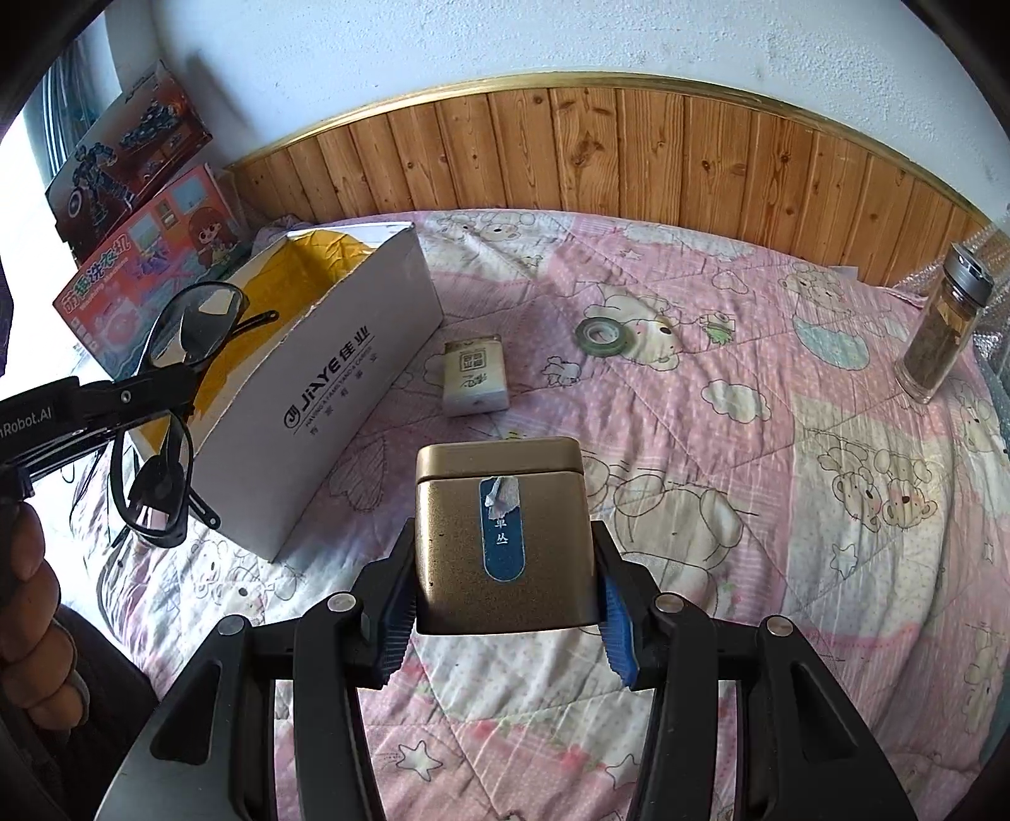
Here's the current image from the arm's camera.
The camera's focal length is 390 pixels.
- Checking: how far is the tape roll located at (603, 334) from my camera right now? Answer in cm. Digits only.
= 36.1
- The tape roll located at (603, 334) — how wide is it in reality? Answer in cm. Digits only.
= 5.6
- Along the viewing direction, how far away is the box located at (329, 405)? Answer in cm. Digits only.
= 29.0
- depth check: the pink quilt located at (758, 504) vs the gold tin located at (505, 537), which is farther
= pink quilt
